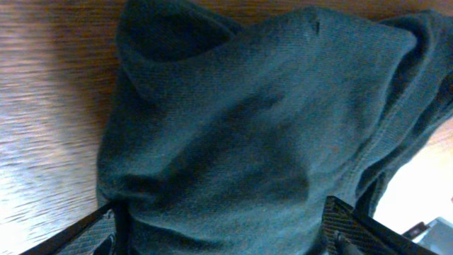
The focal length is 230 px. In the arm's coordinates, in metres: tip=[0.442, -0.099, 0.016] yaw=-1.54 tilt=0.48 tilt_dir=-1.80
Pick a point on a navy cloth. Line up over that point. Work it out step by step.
Navy cloth: at (276, 112)
Where the gripper would land: (220, 202)
Gap right in the picture ≈ 0.032 m
Gap up in the picture ≈ 0.031 m
Picture right, in the arm's axes = (cos(yaw), sin(yaw)) = (cos(-1.54), sin(-1.54)) = (0.031, -1.000)
Picture up, in the arm's axes = (-sin(yaw), cos(yaw)) = (1.000, 0.031)
Move = gap right × picture right + gap up × picture up = 0.032 × (0.031, -1.000) + 0.031 × (1.000, 0.031) = (0.032, -0.031) m
Target = tip + move = (0.442, -0.099) + (0.032, -0.031) = (0.474, -0.130) m
Distance to move = √(0.032² + (-0.031)²) = 0.045 m
Lined up already (within 0.02 m)? 0.045 ≥ 0.02, so no
